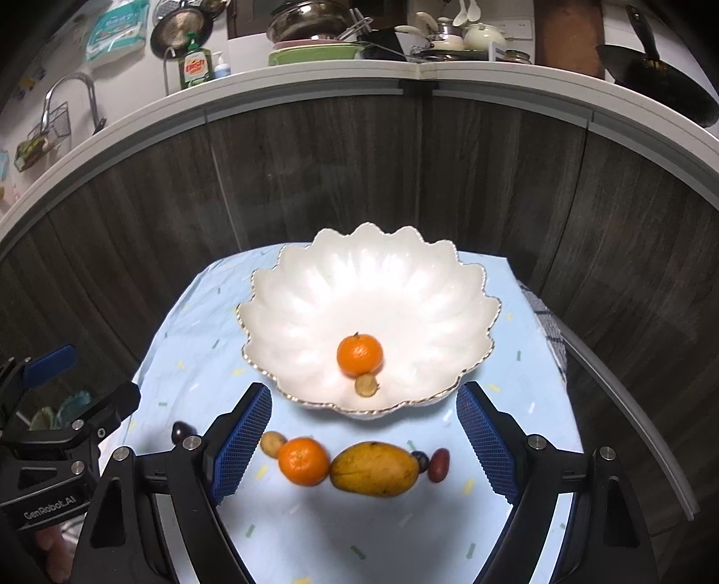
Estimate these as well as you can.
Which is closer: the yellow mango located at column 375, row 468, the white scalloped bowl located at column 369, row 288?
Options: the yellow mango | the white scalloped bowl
the yellow mango

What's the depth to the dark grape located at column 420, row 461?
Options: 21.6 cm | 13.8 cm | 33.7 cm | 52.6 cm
21.6 cm

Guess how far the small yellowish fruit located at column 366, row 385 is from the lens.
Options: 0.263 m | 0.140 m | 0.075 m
0.263 m

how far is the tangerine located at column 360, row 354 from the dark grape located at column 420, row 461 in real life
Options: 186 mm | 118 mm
118 mm

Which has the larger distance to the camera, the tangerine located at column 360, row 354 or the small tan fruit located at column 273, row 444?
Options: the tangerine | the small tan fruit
the tangerine

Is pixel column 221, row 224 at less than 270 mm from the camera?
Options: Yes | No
No

